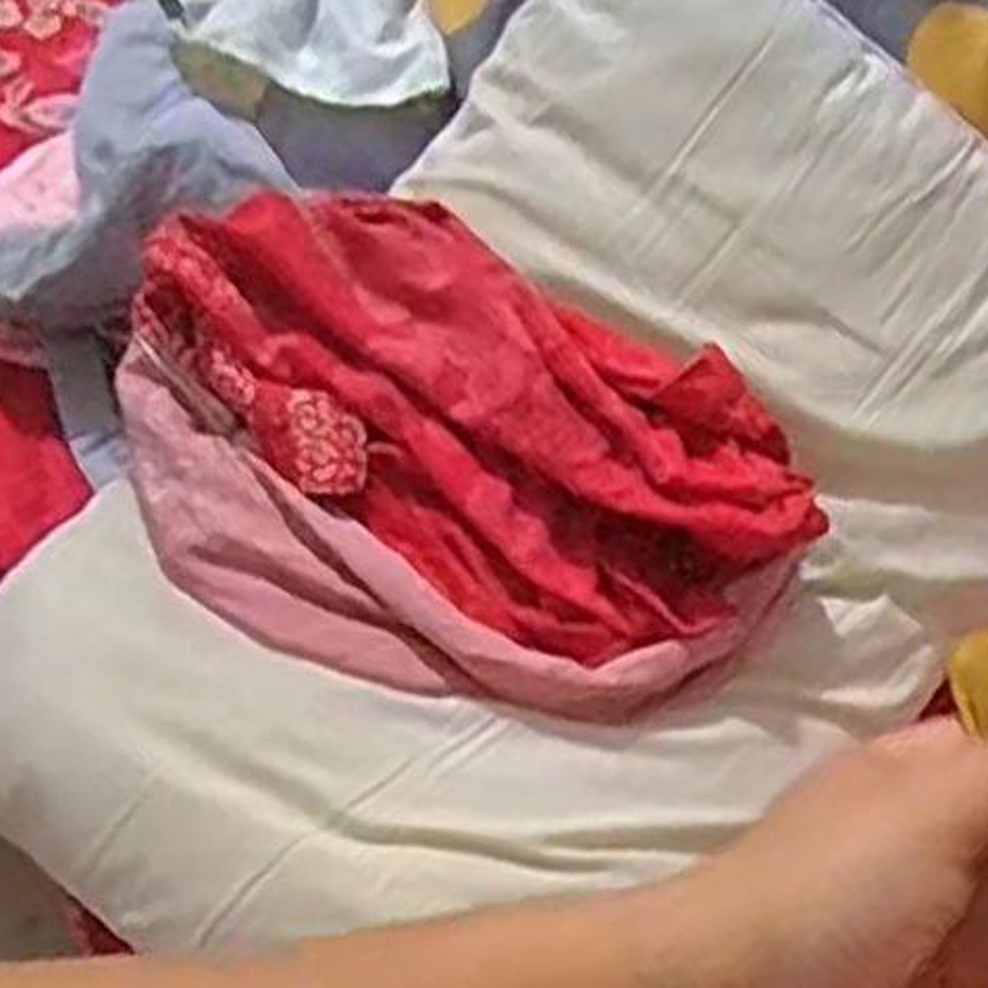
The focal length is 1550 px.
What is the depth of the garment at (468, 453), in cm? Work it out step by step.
Edge pixels: (142, 265), (780, 600)
Real span ~ 36.3 cm
Span in the image = sqrt((780 - 142)**2 + (600 - 265)**2) = 721 px
Distance from the camera = focal length * real span / span in the image = 1550 * 36.3 / 721 = 78.0 cm
